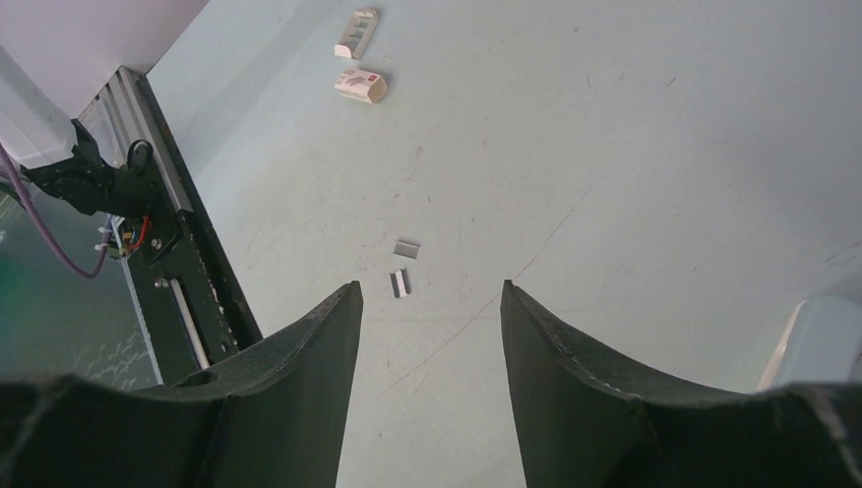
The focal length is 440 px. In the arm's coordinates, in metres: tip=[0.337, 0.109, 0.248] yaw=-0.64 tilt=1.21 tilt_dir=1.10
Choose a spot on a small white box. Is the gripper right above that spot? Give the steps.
Small white box: pixel (360, 85)
Going straight down, the gripper lands at: (550, 338)
Offset right in the image: about -0.181 m
Offset up in the image: about 0.275 m
Image right, in the arm's axes = (cos(yaw), sin(yaw)) = (cos(-0.64), sin(-0.64)) = (0.802, -0.597)
Image up, in the arm's axes = (-sin(yaw), cos(yaw)) = (0.597, 0.802)
Move = offset right * image right + offset up * image up = -0.181 * (0.802, -0.597) + 0.275 * (0.597, 0.802) = (0.019, 0.329) m
Target = tip + move = (0.337, 0.109) + (0.019, 0.329) = (0.356, 0.438) m
Distance to move = sqrt(0.019^2 + 0.329^2) = 0.330 m
Lined up (within 0.02 m)? 0.330 >= 0.02, so no
